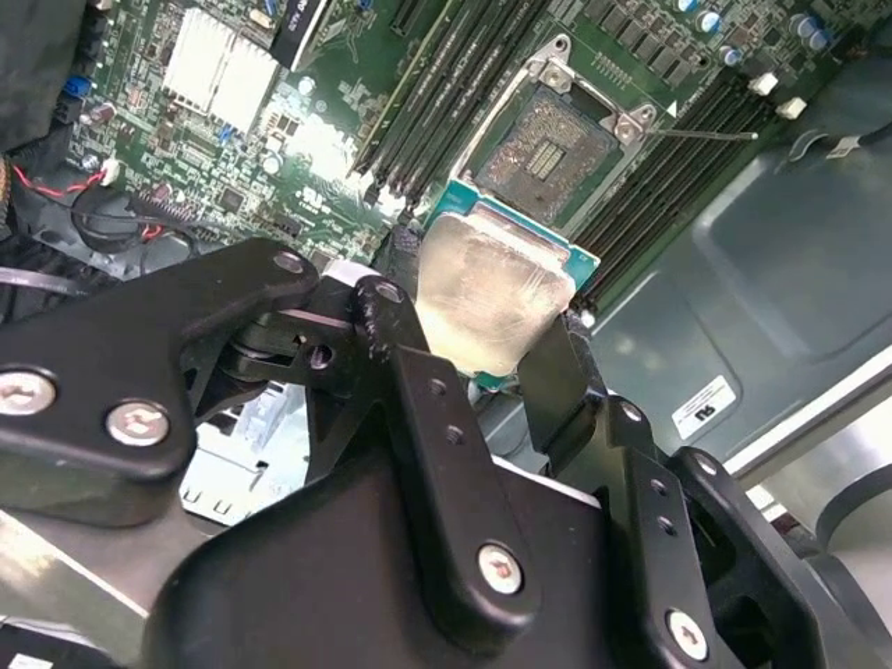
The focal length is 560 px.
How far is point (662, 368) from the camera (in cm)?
27.8
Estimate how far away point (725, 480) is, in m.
0.111
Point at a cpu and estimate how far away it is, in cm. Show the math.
Position in the image: (488, 285)
Opposite edges: (418, 250), (547, 324)
Apparent size = √((547 - 418)² + (324 - 250)²) = 149 px
True size ≈ 4.1 cm
Depth = focal length × true size / apparent size = 560 × 4.1 / 149 = 15.4 cm
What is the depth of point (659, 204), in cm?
30.0
